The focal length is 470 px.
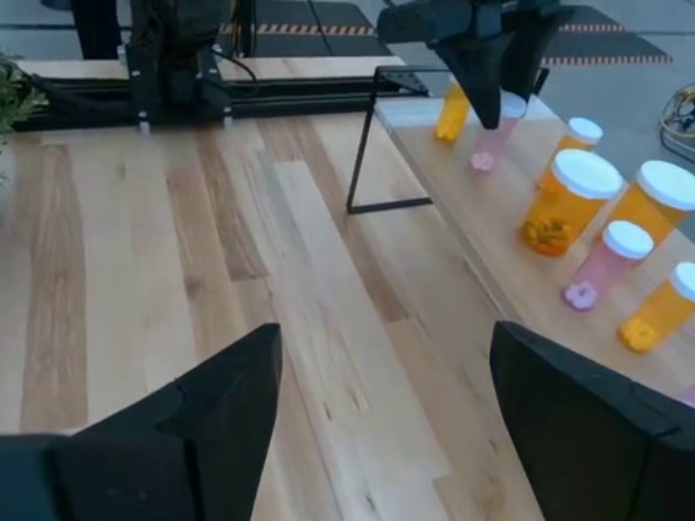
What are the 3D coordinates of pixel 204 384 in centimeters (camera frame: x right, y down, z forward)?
(-2.2, 1.9, 7.3)

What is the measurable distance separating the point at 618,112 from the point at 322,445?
3283 mm

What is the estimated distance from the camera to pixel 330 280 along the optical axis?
0.491 m

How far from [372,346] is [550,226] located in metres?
0.195

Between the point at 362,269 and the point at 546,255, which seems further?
the point at 362,269

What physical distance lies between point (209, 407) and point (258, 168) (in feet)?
1.824

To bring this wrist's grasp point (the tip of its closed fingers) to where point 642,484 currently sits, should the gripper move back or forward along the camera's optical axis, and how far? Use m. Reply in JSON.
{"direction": "back", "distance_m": 0.050}

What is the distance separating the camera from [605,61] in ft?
11.432

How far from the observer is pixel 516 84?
367 mm

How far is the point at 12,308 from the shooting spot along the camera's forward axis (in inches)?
16.11

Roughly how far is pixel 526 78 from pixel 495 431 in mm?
293

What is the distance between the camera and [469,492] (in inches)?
14.41

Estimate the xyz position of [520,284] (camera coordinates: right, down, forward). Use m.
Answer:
(0.119, 0.017, 0.322)

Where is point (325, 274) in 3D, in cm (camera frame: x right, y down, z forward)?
(-2.4, 1.5, 49.4)

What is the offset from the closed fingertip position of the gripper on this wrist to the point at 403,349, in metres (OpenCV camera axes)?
(0.043, 0.066, 0.338)

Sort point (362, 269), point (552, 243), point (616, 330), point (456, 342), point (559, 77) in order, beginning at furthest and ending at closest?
point (559, 77) > point (362, 269) > point (456, 342) > point (552, 243) > point (616, 330)

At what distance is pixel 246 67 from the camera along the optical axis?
0.766 metres

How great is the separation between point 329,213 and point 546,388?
486 millimetres

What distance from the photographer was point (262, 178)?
582 millimetres

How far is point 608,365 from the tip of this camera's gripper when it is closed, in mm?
236

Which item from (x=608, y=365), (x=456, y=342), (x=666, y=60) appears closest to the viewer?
(x=608, y=365)

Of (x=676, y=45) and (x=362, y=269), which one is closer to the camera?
(x=362, y=269)

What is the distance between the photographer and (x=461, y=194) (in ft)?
1.248

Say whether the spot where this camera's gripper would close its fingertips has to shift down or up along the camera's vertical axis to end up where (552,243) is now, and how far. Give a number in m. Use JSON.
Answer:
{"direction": "up", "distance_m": 0.031}

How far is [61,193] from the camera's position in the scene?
51.3cm

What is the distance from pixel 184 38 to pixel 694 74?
14.206ft
